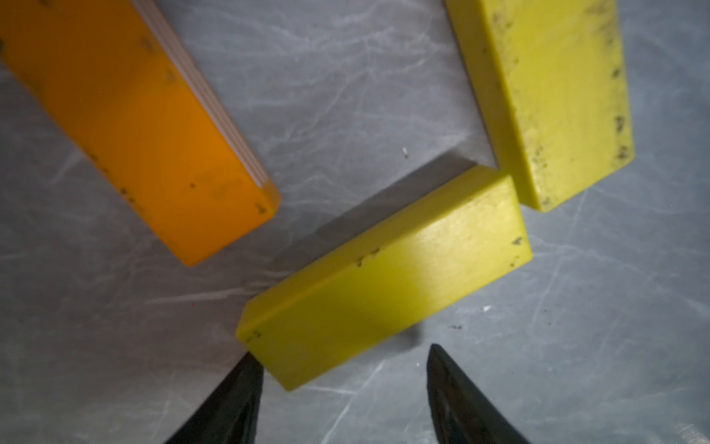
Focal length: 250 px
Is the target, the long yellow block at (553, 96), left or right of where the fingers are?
right
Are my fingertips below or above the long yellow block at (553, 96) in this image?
below
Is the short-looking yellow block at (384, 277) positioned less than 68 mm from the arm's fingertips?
yes
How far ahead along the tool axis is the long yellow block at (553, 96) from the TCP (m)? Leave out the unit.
0.005
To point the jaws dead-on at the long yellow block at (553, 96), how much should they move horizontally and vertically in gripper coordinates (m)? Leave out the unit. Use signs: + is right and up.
0.051, 0.086
